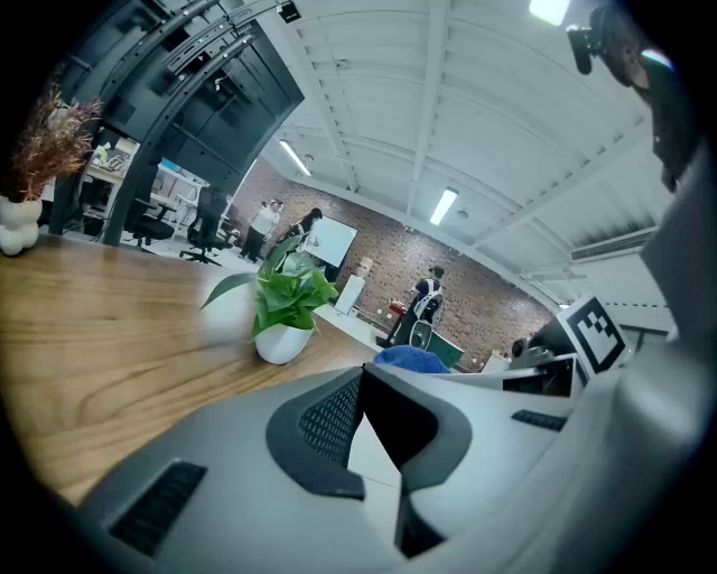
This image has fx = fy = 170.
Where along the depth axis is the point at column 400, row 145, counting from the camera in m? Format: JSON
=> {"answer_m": 2.06}
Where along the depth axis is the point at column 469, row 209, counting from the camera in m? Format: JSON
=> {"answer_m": 2.56}
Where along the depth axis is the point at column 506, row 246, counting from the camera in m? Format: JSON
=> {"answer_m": 2.77}
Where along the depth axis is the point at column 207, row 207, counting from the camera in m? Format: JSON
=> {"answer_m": 1.49}
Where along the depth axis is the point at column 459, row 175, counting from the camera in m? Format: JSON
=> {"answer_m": 2.02}
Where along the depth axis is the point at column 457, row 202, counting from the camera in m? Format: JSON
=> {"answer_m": 2.58}
